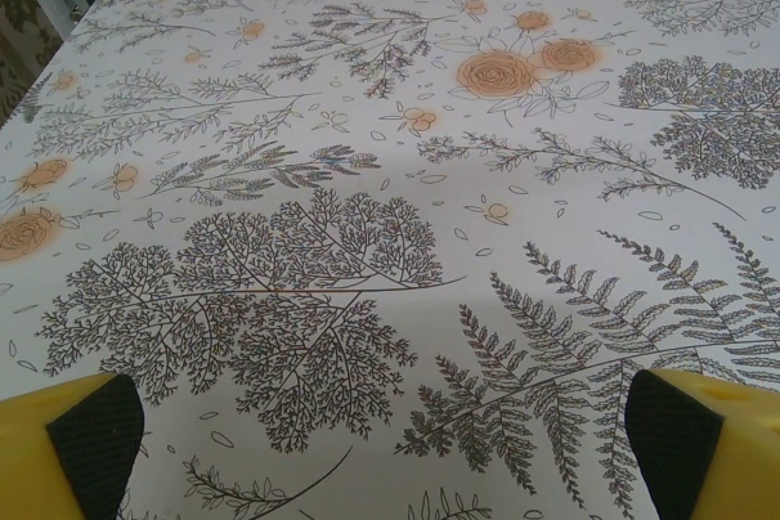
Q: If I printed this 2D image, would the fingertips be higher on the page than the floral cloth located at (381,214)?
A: No
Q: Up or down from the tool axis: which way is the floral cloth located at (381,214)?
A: Down
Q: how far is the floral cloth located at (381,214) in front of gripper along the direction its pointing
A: 4.8 inches
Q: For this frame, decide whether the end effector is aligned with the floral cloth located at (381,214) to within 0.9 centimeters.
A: No
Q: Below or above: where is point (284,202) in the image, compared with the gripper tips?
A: Above
